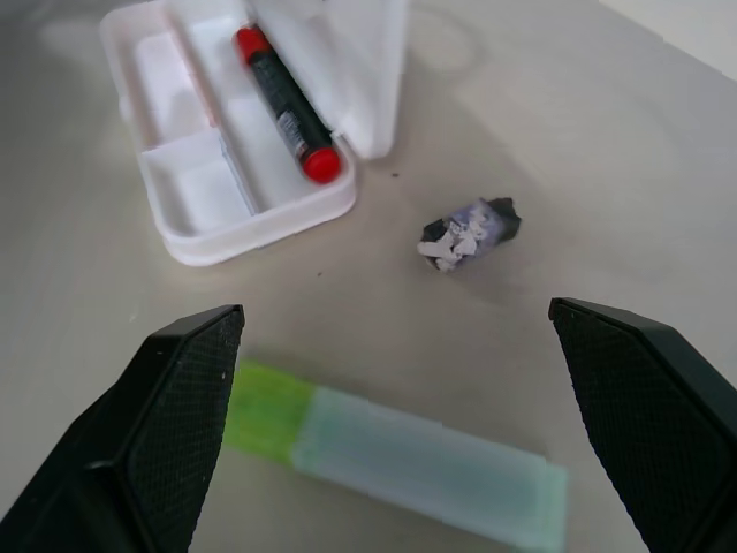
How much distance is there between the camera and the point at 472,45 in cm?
26.6

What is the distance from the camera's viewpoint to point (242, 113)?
0.779ft

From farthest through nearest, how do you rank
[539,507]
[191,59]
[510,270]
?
[191,59], [510,270], [539,507]

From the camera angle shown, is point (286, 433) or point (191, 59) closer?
point (286, 433)

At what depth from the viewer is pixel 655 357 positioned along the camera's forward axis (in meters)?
0.069

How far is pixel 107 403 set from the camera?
62 mm

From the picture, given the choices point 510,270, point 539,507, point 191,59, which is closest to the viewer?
point 539,507

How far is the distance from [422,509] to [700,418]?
0.316ft

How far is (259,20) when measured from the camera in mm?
263

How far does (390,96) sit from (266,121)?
0.094 metres

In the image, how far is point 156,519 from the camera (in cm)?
6.0

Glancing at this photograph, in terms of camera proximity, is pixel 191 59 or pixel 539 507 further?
pixel 191 59

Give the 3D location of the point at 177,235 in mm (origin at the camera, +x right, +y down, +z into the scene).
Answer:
(-74, -17, 182)

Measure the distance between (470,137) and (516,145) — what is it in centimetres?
2.2

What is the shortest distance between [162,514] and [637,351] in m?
0.075

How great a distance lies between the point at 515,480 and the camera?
0.137 m

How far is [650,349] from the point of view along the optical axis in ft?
0.231

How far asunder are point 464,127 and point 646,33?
140 mm

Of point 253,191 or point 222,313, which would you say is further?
point 253,191

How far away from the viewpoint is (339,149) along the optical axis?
20.2 cm

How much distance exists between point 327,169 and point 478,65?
12.5 centimetres

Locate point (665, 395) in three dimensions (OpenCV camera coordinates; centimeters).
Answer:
(4.4, 1.7, 6.5)

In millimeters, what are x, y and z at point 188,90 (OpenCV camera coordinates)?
(-96, -103, 249)
